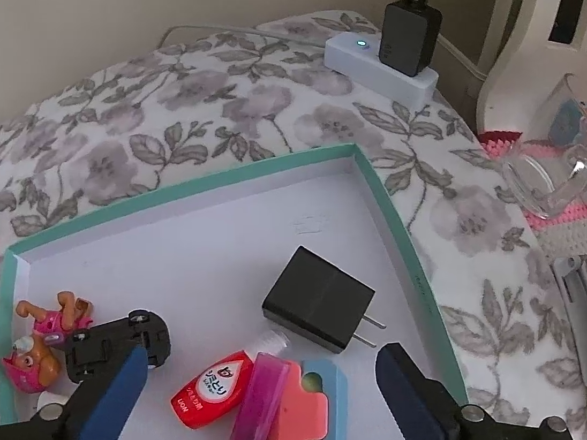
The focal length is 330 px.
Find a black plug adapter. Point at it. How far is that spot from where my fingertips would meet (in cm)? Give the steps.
Where the fingertips would meet: at (261, 344), depth: about 12.9 cm
Black plug adapter: at (317, 300), depth: about 17.3 cm
Forward = object depth - fingertip depth = 17.3 - 12.9 = 4.4 cm
Right of the fingertips: about 3.0 cm
Down from the fingertips: about -1.2 cm
Straight-line distance = sqrt(forward^2 + right^2 + down^2) = sqrt(4.4^2 + 3.0^2 + (-1.2)^2) = 5.5 cm
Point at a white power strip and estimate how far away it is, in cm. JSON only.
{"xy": [378, 68], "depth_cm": 26.1}
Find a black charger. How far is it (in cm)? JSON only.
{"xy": [411, 37], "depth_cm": 21.4}
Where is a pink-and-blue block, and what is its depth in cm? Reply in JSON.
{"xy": [309, 428], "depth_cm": 15.1}
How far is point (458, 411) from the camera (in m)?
0.066
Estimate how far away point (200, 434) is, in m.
0.172
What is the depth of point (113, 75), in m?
0.351
